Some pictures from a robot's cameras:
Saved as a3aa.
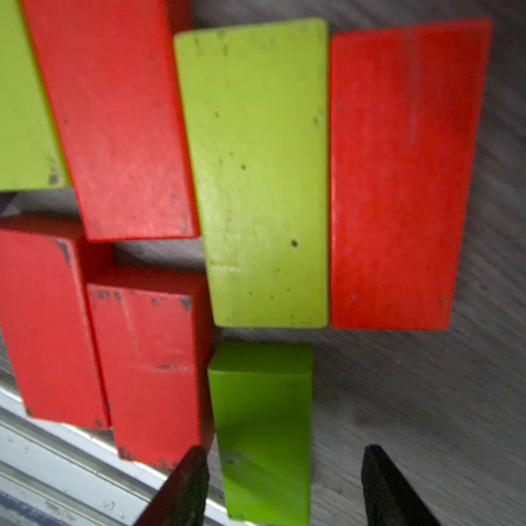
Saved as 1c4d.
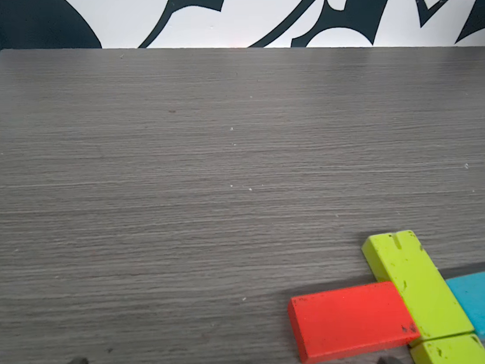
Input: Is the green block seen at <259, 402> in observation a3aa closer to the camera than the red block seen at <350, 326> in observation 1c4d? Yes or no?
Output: Yes.
